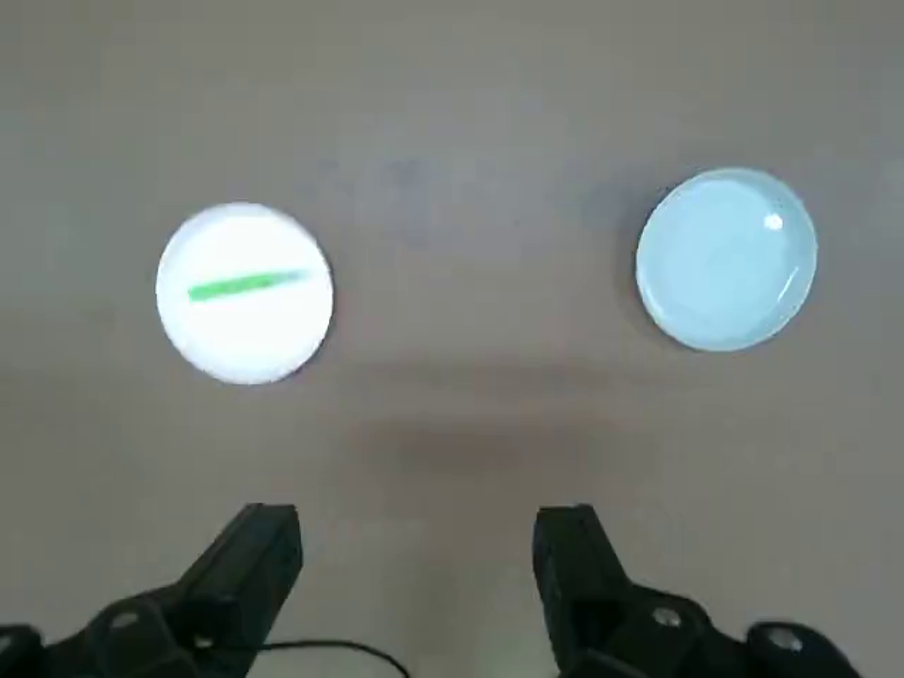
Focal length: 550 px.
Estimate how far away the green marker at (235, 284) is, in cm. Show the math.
Actual span ≈ 12.9 cm
Edge pixels: (190, 294), (306, 271)
Span in the image = √((306 − 190)² + (294 − 271)²) = 118 px
Depth = focal length × actual span / span in the image = 550 × 12.9 / 118 = 60.1 cm
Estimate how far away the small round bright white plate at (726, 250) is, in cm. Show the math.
Actual span ≈ 18.6 cm
Edge pixels: (660, 326), (793, 194)
Span in the image = √((793 − 660)² + (326 − 194)²) = 187 px
Depth = focal length × actual span / span in the image = 550 × 18.6 / 187 = 54.7 cm
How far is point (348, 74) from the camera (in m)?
0.548
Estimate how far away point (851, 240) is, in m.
0.567
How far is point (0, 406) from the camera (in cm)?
60.4
